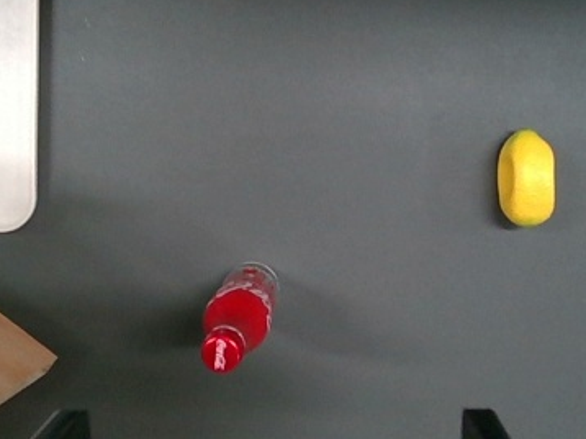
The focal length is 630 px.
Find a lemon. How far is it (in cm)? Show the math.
Pixel: (527, 177)
Edge pixels: (525, 128), (525, 226)
Size in pixels = 226 − 128 = 98 px
Physical size ≈ 8.8 cm
Depth = focal length × physical size ÷ size in pixels = 630 × 8.8 ÷ 98 = 56.6 cm
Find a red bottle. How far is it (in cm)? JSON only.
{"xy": [236, 320], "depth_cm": 46.0}
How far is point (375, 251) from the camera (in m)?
0.60
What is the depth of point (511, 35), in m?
0.58
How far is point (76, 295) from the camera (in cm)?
61.6
